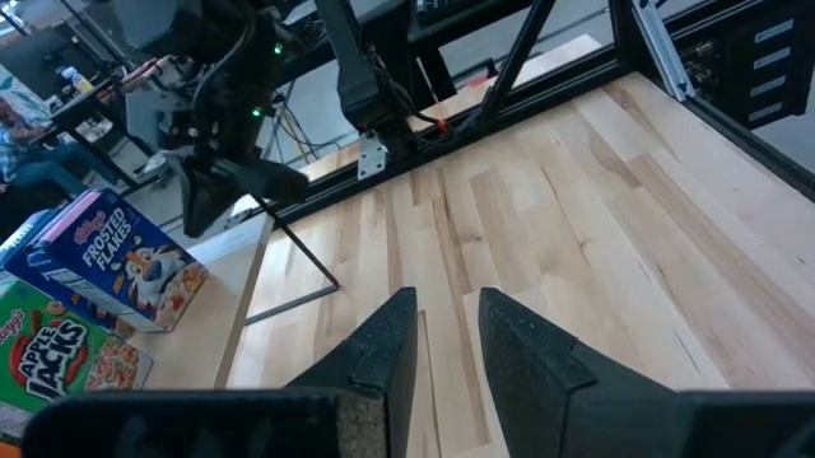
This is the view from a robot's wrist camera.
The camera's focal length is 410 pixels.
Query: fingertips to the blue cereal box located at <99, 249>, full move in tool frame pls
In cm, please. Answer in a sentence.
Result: In the gripper's frame, the offset from the fingertips to the blue cereal box located at <99, 249> is 26.7 cm to the left, 7.3 cm down and 21.4 cm forward.
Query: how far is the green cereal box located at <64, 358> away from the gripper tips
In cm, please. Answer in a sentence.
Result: From the end effector fingertips to the green cereal box located at <64, 358> it is 32.6 cm.
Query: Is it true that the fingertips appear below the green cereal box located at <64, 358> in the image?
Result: No.
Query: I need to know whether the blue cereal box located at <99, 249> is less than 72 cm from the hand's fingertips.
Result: Yes.
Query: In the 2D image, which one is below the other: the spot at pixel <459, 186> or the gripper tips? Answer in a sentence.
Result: The gripper tips appear below the spot at pixel <459, 186> in the 2D image.
